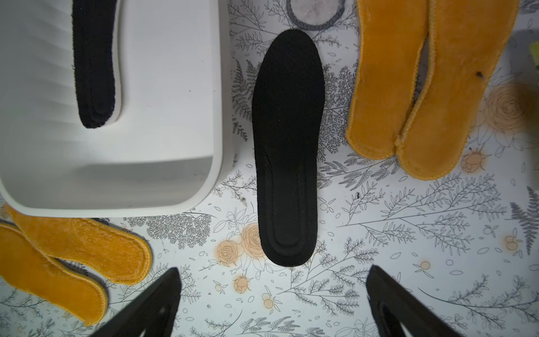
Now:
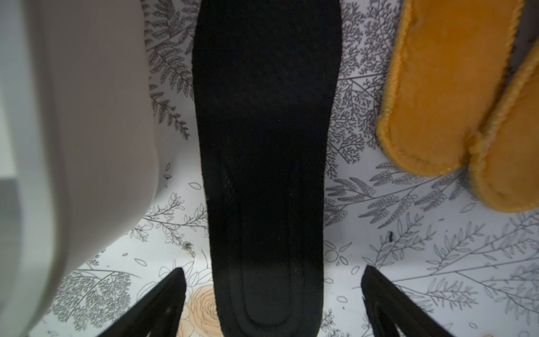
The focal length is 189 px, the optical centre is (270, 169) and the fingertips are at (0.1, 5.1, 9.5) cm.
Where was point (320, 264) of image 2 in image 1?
[315, 209]
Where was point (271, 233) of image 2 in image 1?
[289, 190]
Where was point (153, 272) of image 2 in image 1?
[224, 215]
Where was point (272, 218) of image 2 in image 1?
[289, 182]
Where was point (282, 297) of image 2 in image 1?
[295, 228]
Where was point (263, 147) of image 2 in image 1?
[285, 145]
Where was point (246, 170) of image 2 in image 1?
[276, 156]
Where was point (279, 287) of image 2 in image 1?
[293, 222]
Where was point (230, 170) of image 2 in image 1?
[268, 157]
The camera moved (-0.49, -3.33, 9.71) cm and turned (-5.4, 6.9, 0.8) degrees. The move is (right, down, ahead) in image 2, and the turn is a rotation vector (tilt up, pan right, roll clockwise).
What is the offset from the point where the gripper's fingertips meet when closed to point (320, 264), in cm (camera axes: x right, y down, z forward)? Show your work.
In image 1: (315, 209)
Lens distortion: small
Corrected for the turn = (315, 209) rotated by (5.4, -6.9, -0.8) degrees = (291, 190)
Shift in y = 190 - 264 = -74 px
Pixels from centre = 190 - 169 = 21 px
Depth = (focal length * move down - pixels from centre * move ahead) / shift = (189 * (-3.33) - 21 * 9.71) / (-74) = (-629.37 - 203.91) / (-74) = -833.28 / (-74) = 11.3 cm
Right of the camera: about 2.9 cm
Down from the camera: about 5.3 cm
From the fingertips = (right, down, depth) - fingertips = (2.9, 5.3, 11.3) - (0.1, 5.1, 9.5) = (2.8, 0.2, 1.8) cm
Would the fingertips close on that exact spot? no
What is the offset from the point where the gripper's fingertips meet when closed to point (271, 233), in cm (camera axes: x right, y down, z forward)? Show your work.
In image 1: (289, 190)
Lens distortion: small
Corrected for the turn = (289, 190) rotated by (5.4, -6.9, -0.8) degrees = (266, 172)
Shift in y = 172 - 233 = -61 px
Pixels from centre = 172 - 169 = 3 px
Depth = (focal length * move down - pixels from centre * move ahead) / shift = (189 * (-3.33) - 3 * 9.71) / (-61) = (-629.37 - 29.13) / (-61) = -658.5 / (-61) = 10.8 cm
Right of the camera: about 0.0 cm
Down from the camera: about 3.4 cm
From the fingertips = (right, down, depth) - fingertips = (0.0, 3.4, 10.8) - (0.1, 5.1, 9.5) = (-0.1, -1.7, 1.3) cm
Would the fingertips close on that exact spot? no
